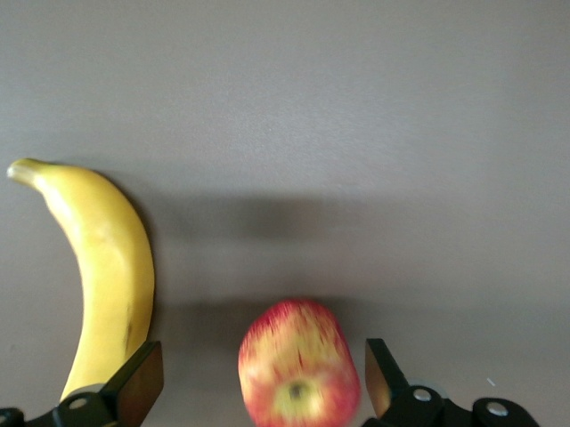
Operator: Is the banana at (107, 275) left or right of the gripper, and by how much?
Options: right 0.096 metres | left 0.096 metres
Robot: left 0.096 metres
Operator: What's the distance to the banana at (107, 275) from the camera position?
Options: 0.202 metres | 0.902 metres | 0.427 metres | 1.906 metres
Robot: 0.202 metres
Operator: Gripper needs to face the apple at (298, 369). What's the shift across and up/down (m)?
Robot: right 0.016 metres, down 0.019 metres
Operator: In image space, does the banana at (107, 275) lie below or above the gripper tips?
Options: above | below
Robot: above
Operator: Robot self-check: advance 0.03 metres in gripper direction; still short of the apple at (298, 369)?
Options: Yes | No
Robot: No
